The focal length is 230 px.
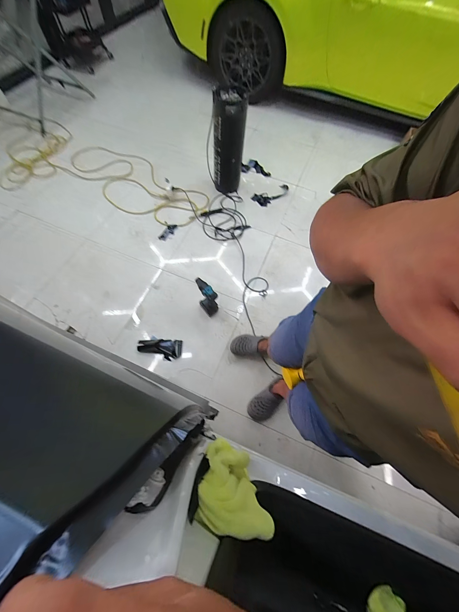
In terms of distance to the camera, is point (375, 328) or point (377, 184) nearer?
point (377, 184)

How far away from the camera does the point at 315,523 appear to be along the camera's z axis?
0.69 m

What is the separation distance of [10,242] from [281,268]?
6.480 ft

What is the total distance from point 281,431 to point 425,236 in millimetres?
1311

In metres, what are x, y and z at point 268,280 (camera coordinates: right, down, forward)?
(0.270, -0.186, 1.572)

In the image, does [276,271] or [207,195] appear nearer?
[276,271]

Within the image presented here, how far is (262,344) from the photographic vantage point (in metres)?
1.26

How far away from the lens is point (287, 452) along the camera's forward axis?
113.8cm

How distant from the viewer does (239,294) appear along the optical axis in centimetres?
150.9

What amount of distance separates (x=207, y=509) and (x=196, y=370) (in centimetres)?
97.6

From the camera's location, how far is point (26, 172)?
1.87 meters

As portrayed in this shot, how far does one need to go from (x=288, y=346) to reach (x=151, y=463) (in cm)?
52.1

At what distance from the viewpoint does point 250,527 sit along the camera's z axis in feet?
1.13

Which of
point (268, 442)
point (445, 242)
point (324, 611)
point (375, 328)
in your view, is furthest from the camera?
point (268, 442)

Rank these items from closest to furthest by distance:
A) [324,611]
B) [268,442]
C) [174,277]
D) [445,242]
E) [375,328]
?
1. [445,242]
2. [375,328]
3. [324,611]
4. [268,442]
5. [174,277]

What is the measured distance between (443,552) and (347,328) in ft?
2.95

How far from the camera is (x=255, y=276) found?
1572 mm

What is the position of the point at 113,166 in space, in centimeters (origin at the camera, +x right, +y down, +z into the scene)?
(-106.9, -130.0, 206.1)

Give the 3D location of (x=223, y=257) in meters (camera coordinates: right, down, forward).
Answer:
(-0.040, -0.371, 1.682)

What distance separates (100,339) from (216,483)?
46.92 inches

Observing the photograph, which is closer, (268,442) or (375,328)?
(375,328)

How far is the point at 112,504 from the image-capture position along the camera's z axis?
148 mm

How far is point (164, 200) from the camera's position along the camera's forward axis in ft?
6.04
